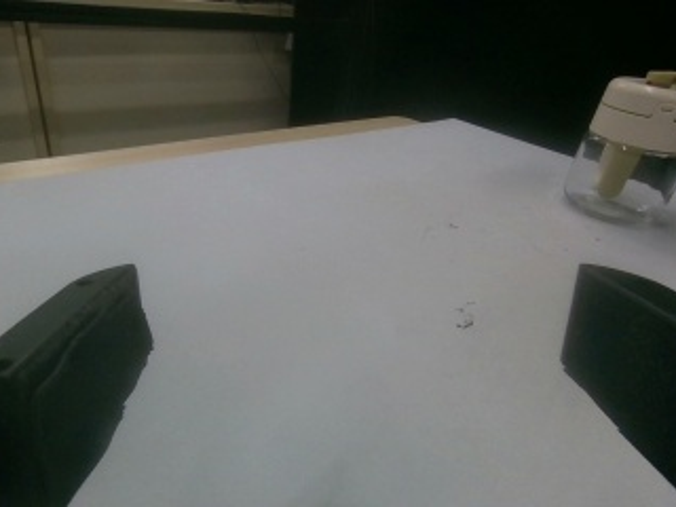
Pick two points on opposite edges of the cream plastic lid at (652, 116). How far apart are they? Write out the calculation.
True size ≈ 6.2 cm
Edge pixels: (645, 148), (663, 72)
Size in the image = √((663 - 645)² + (148 - 72)²) = 78 px
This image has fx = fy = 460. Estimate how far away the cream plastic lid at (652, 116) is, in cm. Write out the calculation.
Depth = focal length · true size / size in the image = 460 · 6.2 / 78 = 36.6 cm
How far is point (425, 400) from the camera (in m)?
0.210
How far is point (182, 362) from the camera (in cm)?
21.3
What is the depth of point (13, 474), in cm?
5.8
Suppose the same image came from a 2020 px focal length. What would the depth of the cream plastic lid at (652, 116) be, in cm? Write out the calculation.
Depth = focal length · true size / size in the image = 2020 · 6.2 / 78 = 160.6 cm
